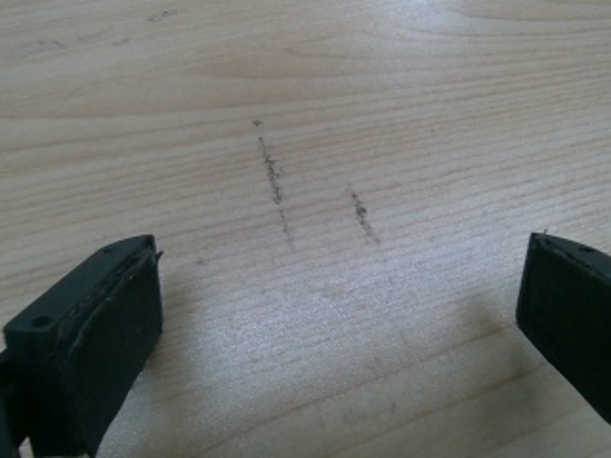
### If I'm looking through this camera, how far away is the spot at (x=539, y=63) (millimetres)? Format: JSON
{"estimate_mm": 140}

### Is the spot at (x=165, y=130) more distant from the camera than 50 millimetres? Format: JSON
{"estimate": true}

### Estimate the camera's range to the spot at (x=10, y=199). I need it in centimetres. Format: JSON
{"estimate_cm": 11.2}

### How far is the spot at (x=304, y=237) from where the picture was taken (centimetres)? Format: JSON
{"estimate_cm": 11.1}

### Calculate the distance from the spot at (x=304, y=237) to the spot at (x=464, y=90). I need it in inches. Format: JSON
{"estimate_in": 2.9}

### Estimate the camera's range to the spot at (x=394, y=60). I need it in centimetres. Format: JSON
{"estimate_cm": 13.8}

